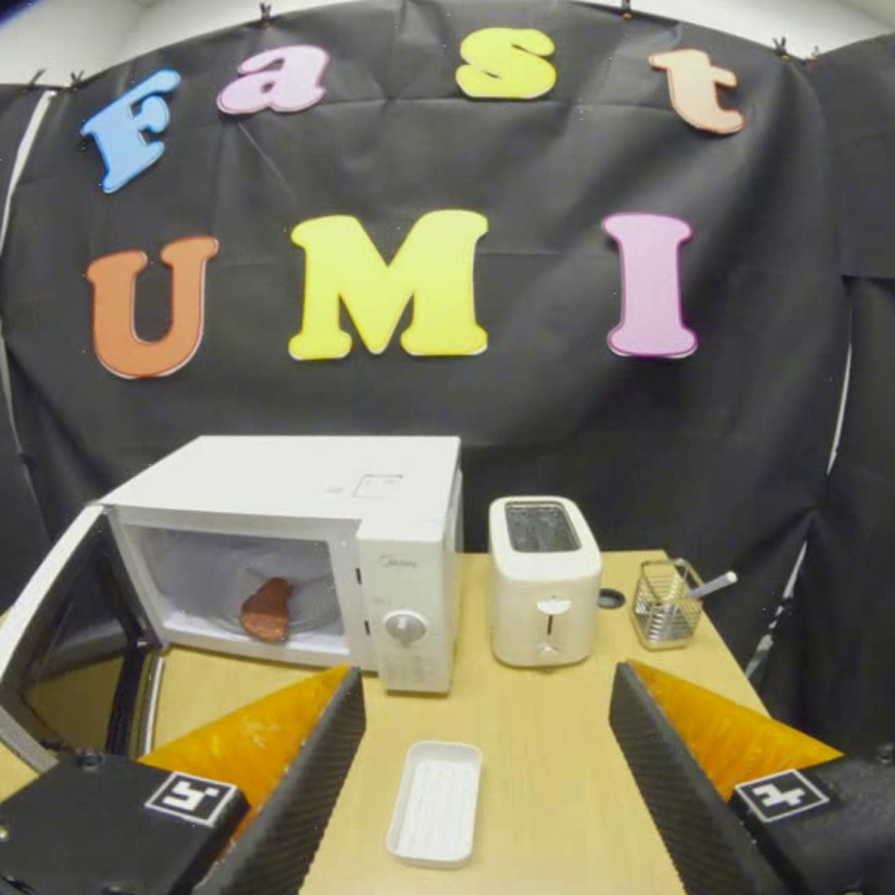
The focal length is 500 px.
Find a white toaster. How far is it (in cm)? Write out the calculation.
Pixel: (540, 578)
Endpoints: (491, 582), (600, 582)
Size in the image = 600 - 491 = 109 px
True size ≈ 12.0 cm
Depth = focal length * true size / size in the image = 500 * 12.0 / 109 = 55.0 cm
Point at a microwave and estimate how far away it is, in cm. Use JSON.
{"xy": [315, 514], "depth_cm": 45.9}
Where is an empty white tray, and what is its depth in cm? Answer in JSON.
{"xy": [438, 800], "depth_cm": 37.0}
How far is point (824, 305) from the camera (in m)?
0.755
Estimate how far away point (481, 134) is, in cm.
71.8
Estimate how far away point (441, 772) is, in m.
0.404
